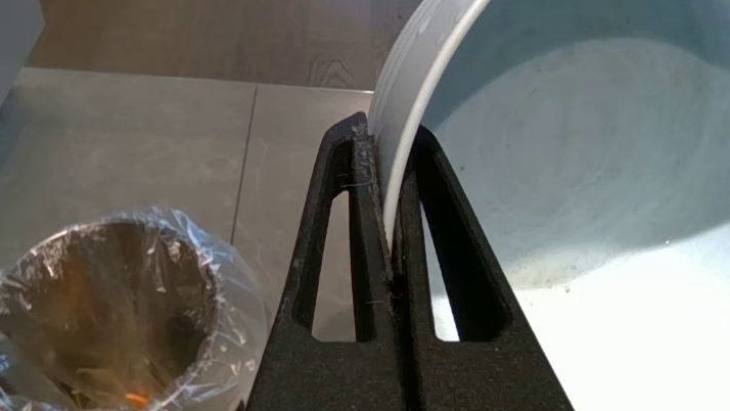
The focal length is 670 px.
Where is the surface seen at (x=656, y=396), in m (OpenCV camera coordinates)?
(0.081, 0.053, 0.195)

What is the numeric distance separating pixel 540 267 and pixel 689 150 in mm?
58

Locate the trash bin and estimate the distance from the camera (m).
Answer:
(105, 327), 0.610 m

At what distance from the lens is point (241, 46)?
1.220 metres

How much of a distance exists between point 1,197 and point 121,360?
17.13 inches

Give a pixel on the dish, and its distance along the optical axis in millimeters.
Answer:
(688,151), 211 millimeters

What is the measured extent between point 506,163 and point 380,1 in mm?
1228

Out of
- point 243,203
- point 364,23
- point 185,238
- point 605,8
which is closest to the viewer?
point 605,8

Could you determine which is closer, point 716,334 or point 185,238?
point 716,334

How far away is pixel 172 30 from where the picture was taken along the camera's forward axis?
4.034ft

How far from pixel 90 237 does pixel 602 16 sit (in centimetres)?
50.6

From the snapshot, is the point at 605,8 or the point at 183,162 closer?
the point at 605,8

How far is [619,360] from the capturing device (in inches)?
8.04

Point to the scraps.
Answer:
[137,401]

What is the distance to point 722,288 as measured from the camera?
206 mm

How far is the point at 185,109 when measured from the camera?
109.2 cm

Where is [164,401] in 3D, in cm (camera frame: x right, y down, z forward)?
(-15.1, 14.5, 49.1)

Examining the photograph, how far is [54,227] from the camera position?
2.984 feet

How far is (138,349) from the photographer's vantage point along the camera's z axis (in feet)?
2.133

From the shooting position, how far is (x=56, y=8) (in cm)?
123.3
